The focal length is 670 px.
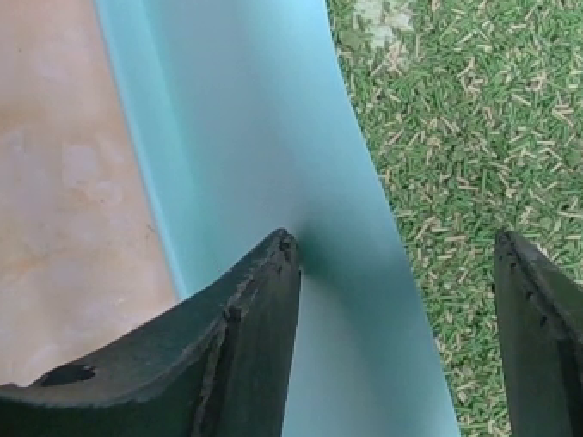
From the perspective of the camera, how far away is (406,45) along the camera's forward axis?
31.8 centimetres

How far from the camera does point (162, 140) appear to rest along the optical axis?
0.684 feet

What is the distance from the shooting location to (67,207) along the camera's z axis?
281mm

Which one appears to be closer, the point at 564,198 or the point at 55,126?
the point at 55,126

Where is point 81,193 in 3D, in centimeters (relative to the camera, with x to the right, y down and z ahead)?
(-8.2, -1.1, 28.2)

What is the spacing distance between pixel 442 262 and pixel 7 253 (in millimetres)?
180

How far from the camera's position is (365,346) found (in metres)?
0.150

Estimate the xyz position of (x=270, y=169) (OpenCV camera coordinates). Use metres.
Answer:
(-0.004, -0.012, 0.161)

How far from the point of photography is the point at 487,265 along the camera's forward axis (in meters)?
0.311

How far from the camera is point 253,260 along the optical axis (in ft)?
0.420

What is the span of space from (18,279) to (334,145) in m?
0.178

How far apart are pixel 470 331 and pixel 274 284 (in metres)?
0.204

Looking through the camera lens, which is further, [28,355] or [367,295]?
[28,355]

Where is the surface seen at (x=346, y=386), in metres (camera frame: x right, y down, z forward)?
(0.013, 0.039, 0.159)

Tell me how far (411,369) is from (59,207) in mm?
182

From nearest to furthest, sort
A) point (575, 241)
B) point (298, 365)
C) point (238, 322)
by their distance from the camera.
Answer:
point (238, 322) → point (298, 365) → point (575, 241)

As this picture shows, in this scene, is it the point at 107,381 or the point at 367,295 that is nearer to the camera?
the point at 107,381

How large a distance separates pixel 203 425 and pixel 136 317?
0.688 ft

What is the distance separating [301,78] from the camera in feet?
0.471

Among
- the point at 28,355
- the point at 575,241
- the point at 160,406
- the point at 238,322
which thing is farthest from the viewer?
the point at 575,241

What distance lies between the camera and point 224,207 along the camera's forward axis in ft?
0.638

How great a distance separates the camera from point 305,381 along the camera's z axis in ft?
0.570

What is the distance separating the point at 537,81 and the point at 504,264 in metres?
0.217
